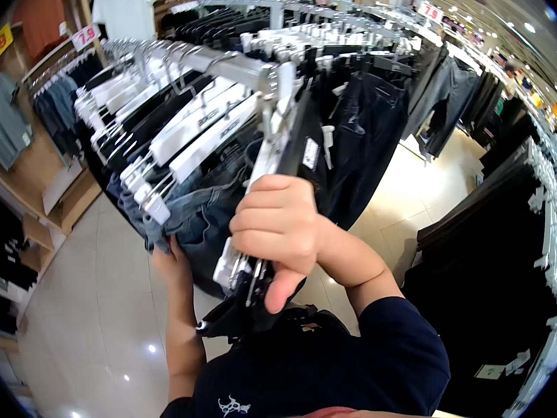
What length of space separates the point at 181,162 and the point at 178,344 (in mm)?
322

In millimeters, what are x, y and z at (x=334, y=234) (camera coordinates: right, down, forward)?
(65, 30, 245)

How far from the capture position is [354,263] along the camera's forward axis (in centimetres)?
27.1

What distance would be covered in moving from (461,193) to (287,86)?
7.867 feet

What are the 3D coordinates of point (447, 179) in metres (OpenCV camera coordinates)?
(1.780, -0.272, 1.719)

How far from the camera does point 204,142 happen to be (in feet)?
0.78

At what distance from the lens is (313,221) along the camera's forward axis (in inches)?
6.44

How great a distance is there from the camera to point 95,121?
290mm

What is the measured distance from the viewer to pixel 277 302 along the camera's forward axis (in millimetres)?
135

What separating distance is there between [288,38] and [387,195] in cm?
153.1

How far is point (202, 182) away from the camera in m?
0.33

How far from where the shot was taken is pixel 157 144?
0.24 metres

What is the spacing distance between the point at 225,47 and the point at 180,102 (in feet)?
1.09

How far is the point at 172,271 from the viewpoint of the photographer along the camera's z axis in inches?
12.64

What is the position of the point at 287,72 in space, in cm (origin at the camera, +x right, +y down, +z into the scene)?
(0.8, -11.3, 15.3)

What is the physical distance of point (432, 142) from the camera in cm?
148.7
